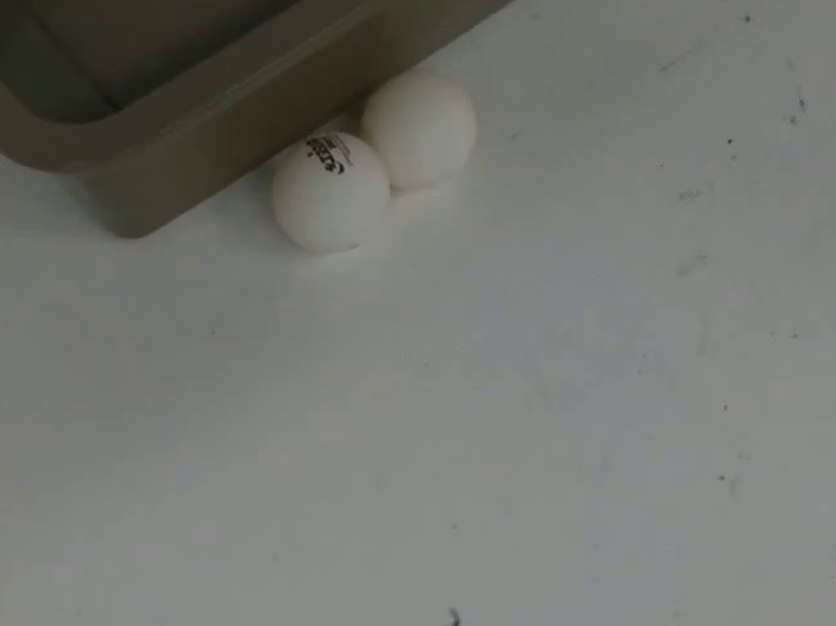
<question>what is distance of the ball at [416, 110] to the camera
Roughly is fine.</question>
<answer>around 39 centimeters</answer>
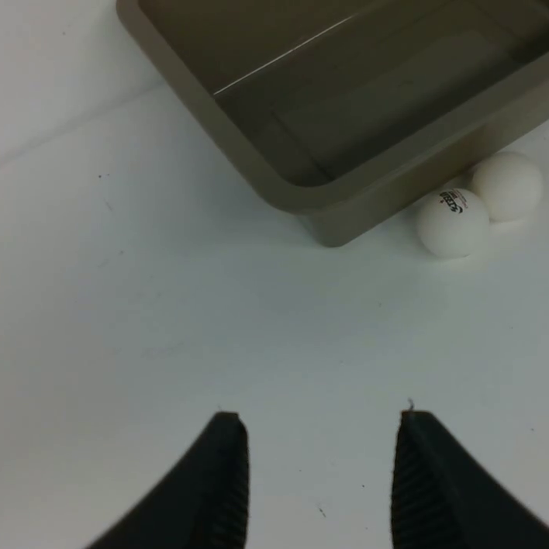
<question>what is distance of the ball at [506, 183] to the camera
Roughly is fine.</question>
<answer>around 40 centimeters</answer>
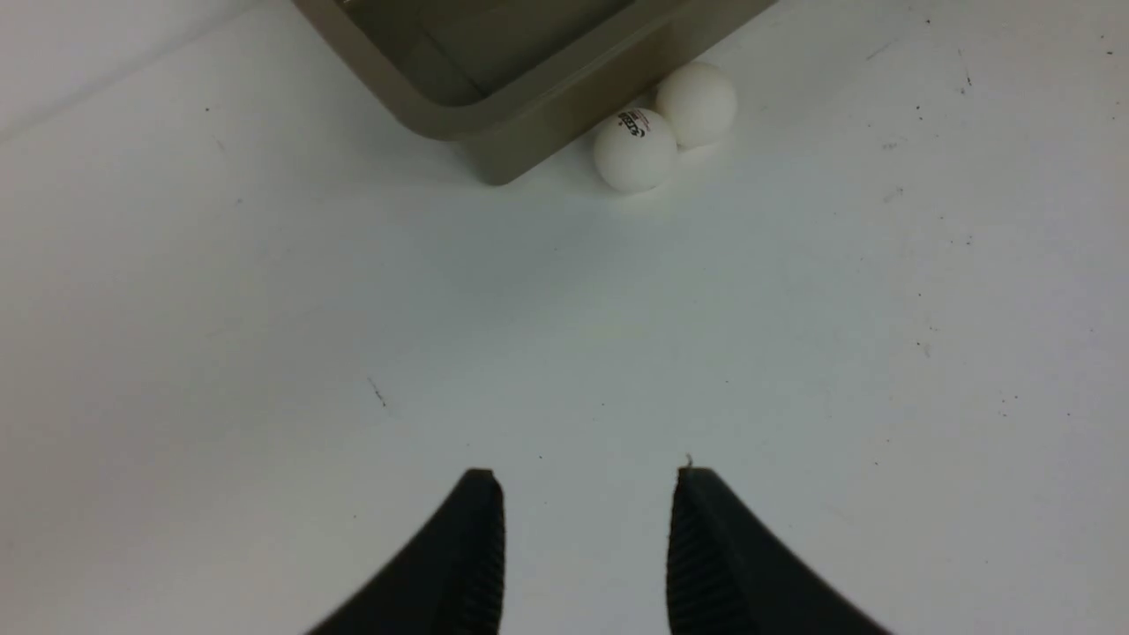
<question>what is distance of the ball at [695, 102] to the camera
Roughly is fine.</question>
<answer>around 38 centimeters</answer>
